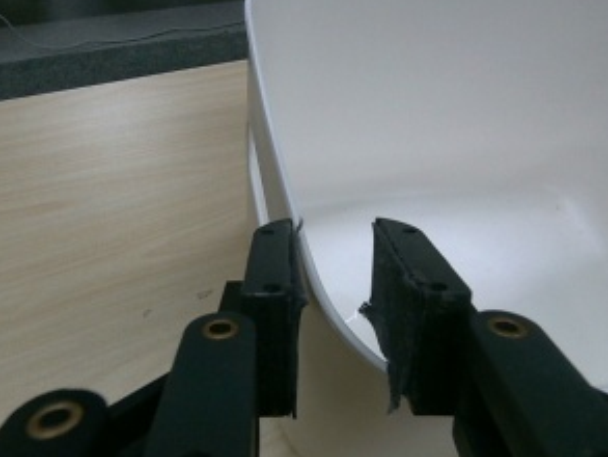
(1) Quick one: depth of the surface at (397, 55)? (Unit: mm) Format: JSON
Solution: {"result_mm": 243}
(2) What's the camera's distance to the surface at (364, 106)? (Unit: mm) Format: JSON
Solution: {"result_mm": 258}
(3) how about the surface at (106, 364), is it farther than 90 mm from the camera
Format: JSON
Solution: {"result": true}
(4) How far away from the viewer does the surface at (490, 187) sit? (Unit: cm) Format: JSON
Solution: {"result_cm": 30.9}
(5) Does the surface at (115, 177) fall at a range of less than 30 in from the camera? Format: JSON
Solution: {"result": true}
